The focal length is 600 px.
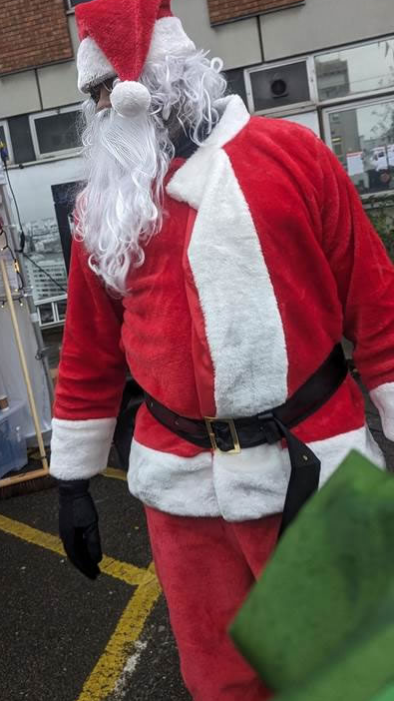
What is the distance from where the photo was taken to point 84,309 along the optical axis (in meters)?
1.70

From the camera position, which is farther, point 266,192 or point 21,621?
point 21,621

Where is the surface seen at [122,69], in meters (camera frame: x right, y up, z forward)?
(-0.19, 0.71, 1.47)

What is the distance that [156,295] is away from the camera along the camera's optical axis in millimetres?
1407

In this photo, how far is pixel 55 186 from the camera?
21.6ft

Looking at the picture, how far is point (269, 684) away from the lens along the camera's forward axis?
35 centimetres

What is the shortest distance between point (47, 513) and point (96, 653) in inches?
56.3

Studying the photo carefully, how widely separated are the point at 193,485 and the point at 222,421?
0.65 feet

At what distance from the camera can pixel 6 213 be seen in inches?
172

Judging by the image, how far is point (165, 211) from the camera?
4.67ft

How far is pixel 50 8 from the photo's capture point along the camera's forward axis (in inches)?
258

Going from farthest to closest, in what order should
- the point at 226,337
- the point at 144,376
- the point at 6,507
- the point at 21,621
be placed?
the point at 6,507 > the point at 21,621 > the point at 144,376 > the point at 226,337

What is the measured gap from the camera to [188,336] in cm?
136

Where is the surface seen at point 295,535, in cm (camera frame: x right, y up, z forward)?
(6, -12, 39)

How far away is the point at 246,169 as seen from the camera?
133 centimetres

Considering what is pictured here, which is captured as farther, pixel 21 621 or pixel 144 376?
pixel 21 621

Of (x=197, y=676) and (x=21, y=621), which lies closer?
(x=197, y=676)

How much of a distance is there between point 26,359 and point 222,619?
11.4 ft

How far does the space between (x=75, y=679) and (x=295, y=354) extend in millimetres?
1822

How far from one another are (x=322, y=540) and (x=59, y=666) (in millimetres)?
2493

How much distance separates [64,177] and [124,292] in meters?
5.85

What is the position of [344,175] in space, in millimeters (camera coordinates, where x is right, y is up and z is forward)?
(362, 431, 1464)

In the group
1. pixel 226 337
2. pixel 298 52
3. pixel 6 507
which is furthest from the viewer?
pixel 298 52
